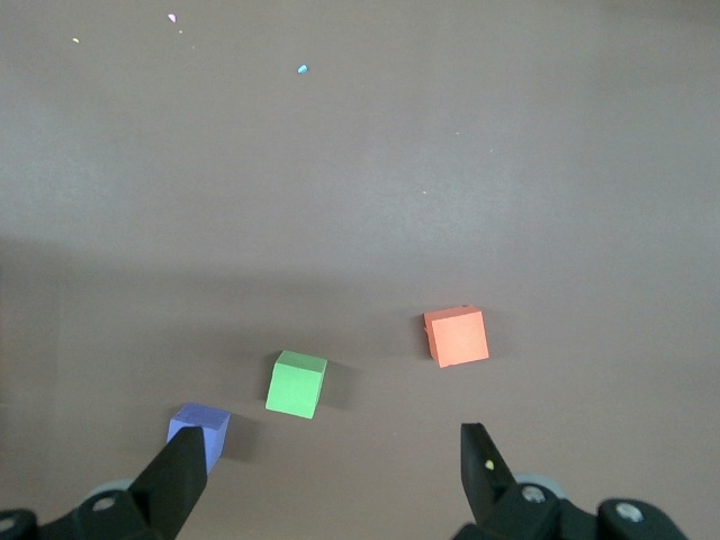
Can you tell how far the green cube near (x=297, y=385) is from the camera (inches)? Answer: 20.7 inches
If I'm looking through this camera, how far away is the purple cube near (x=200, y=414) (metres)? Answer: 0.563 metres
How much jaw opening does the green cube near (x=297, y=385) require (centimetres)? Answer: 6.1 centimetres
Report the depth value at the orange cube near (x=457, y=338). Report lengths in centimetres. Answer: 52.1 centimetres
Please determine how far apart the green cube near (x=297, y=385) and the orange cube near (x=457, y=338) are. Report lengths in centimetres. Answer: 20.0 centimetres
